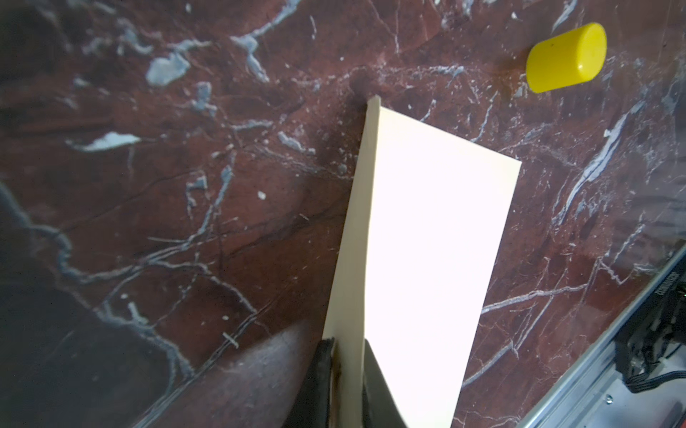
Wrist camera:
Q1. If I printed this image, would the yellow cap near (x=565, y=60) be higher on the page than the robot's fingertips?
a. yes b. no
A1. a. yes

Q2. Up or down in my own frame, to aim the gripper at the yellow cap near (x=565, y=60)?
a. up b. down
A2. a. up

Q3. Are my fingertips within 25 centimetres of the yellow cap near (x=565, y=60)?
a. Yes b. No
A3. a. Yes

